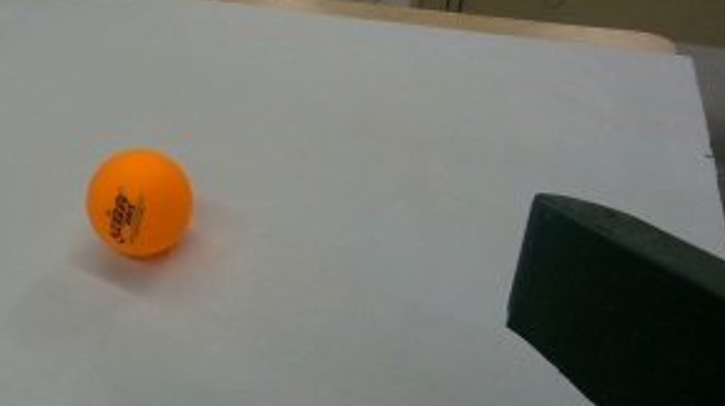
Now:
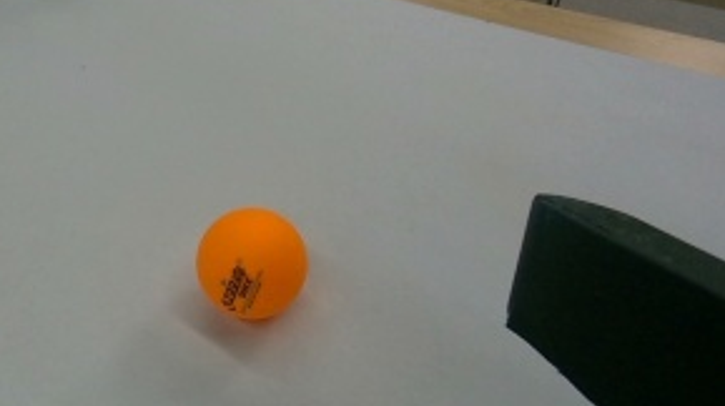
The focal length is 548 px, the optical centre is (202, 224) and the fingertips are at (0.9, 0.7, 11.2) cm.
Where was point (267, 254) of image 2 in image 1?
[148, 183]
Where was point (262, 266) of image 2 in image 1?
[142, 192]
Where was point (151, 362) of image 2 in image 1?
[49, 304]
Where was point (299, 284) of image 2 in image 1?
[186, 217]
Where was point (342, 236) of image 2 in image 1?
[234, 188]
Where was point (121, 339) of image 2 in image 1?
[20, 289]
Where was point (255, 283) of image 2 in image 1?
[138, 208]
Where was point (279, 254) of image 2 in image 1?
[161, 184]
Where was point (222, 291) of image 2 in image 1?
[108, 223]
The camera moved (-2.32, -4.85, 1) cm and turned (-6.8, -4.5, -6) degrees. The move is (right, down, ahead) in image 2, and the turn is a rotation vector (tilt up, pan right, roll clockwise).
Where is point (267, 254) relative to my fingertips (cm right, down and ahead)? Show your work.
Match in image 1: (148, 183)
Lens distortion: small
Without the rotation = (148, 183) rotated by (6.8, 4.5, 6) degrees = (199, 114)
Disparity in y = 114 - 254 = -140 px
Pixels from centre = 114 - 224 = -110 px
Depth = (focal length × move down - pixels from centre × move ahead) / disparity = (548 × (-4.85) - (-110) × 1) / (-140) = (-2657.8 - (-110)) / (-140) = -2547.8 / (-140) = 18.2 cm
Right of the camera = (x - centre x) × depth / focal length = (267 - 202) × 18.2 / 548 = 2.2 cm
Down from the camera = (y - centre y) × depth / focal length = (254 - 224) × 18.2 / 548 = 1.0 cm
Offset = (right, down, depth) - fingertips = (2.2, 1.0, 18.2) - (0.9, 0.7, 11.2) = (1.3, 0.3, 7.0) cm
If I closed now, would that point be between the fingertips? no
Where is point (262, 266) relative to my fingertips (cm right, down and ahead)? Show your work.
Match in image 1: (142, 192)
Lens distortion: small
Without the rotation = (142, 192) rotated by (6.8, 4.5, 6) degrees = (192, 122)
Disparity in y = 122 - 266 = -144 px
Pixels from centre = 122 - 224 = -102 px
Depth = (focal length × move down - pixels from centre × move ahead) / disparity = (548 × (-4.85) - (-102) × 1) / (-144) = (-2657.8 - (-102)) / (-144) = -2555.8 / (-144) = 17.7 cm
Right of the camera = (x - centre x) × depth / focal length = (262 - 202) × 17.7 / 548 = 1.9 cm
Down from the camera = (y - centre y) × depth / focal length = (266 - 224) × 17.7 / 548 = 1.4 cm
Offset = (right, down, depth) - fingertips = (1.9, 1.4, 17.7) - (0.9, 0.7, 11.2) = (1.0, 0.7, 6.5) cm
If I closed now, would that point be between the fingertips? no
